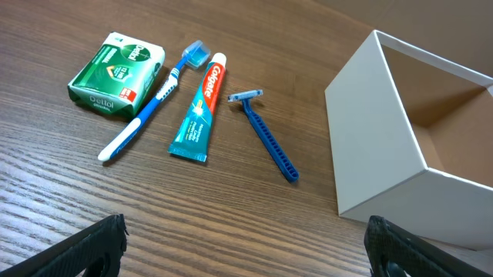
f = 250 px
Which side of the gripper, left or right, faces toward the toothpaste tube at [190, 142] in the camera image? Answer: left
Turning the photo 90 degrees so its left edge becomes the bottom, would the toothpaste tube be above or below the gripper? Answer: below
